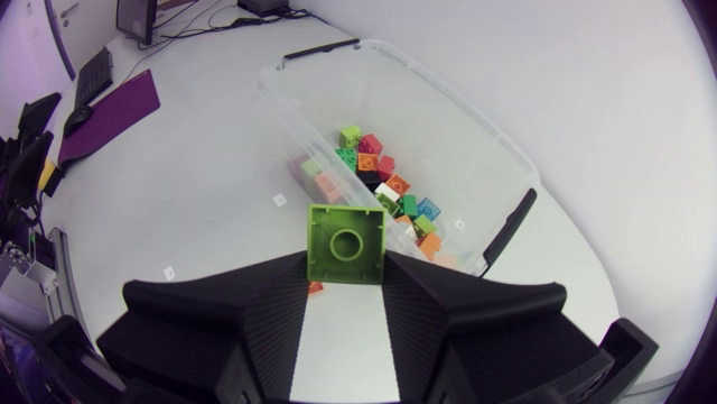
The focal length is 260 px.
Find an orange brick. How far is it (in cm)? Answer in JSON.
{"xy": [366, 158], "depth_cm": 39.1}
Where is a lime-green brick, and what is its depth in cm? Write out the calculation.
Pixel: (347, 248)
Edges: (308, 243), (383, 245)
Span in pixels = sqrt((383 - 308)^2 + (245 - 243)^2) = 75 px
True span: about 3.0 cm
Distance from the camera = focal length * true span / span in pixels = 260 * 3.0 / 75 = 10.4 cm
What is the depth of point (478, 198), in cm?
29.3
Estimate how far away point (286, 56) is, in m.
0.25
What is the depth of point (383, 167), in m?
0.37
